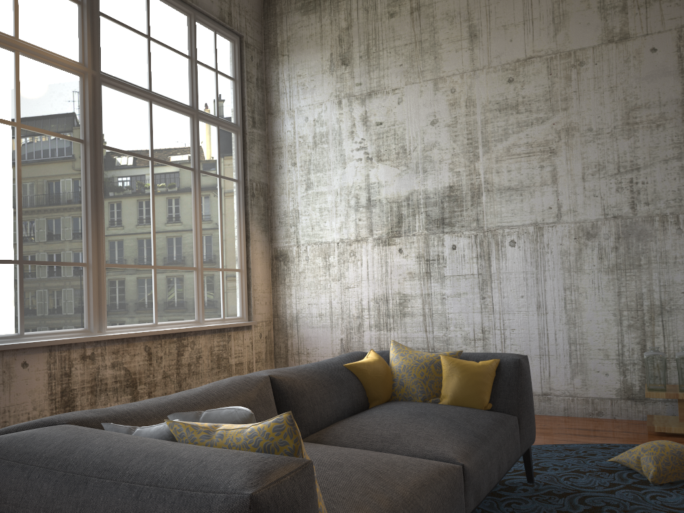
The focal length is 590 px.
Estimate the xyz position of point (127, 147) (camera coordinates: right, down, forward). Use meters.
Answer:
(-1.96, -1.17, 5.42)

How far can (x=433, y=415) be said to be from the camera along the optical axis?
3.09 meters

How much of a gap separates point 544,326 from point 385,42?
3.53 meters

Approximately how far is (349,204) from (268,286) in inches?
56.0

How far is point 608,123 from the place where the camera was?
18.2ft

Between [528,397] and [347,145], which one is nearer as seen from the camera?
[528,397]

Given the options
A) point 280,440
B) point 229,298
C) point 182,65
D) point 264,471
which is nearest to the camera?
point 264,471

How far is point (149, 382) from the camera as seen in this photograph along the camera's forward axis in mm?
5420

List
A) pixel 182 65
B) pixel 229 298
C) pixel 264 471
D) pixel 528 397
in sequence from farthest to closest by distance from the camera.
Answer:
pixel 229 298 → pixel 182 65 → pixel 528 397 → pixel 264 471

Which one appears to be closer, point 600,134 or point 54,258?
point 54,258

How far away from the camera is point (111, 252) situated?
5.19 meters

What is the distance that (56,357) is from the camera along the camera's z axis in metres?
4.58

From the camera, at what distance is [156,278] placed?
18.5 feet

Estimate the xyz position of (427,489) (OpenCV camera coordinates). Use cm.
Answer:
(32, 80, 221)

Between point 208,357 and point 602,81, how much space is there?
4716 mm

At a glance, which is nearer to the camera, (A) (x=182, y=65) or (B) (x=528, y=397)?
(B) (x=528, y=397)

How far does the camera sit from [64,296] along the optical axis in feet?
15.6

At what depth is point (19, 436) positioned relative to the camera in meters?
1.81

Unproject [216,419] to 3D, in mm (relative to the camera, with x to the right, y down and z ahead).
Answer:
(-401, 462, 1896)

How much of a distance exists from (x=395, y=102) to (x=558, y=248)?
93.5 inches

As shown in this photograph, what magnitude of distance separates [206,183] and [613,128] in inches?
161

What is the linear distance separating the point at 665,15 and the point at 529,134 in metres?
1.52

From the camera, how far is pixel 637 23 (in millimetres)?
5445
